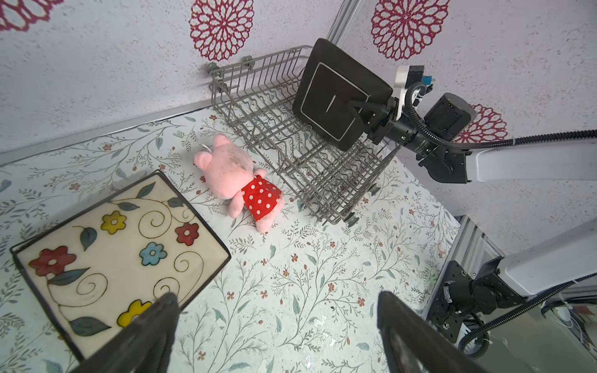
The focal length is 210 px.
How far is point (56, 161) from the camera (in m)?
0.389
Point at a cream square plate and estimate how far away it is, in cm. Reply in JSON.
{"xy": [135, 249], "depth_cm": 33.8}
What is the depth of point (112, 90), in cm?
43.5
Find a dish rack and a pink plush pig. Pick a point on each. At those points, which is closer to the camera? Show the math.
Dish rack: at (330, 176), depth ≈ 59.1 cm
Pink plush pig: at (233, 180), depth ≈ 40.7 cm
Depths: 40.7 < 59.1
Closer to the camera: pink plush pig
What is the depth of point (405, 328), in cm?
7.4
